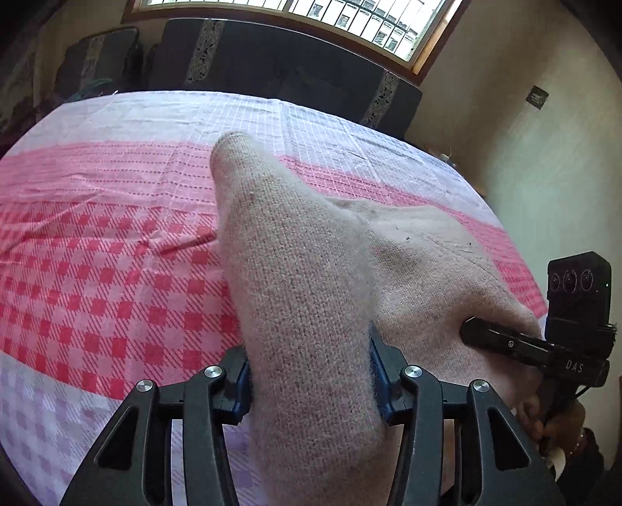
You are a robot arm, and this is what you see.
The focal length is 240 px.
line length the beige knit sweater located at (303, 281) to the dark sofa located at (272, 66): 1.32 m
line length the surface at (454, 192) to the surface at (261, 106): 0.55 m
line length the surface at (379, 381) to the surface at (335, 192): 0.27 m
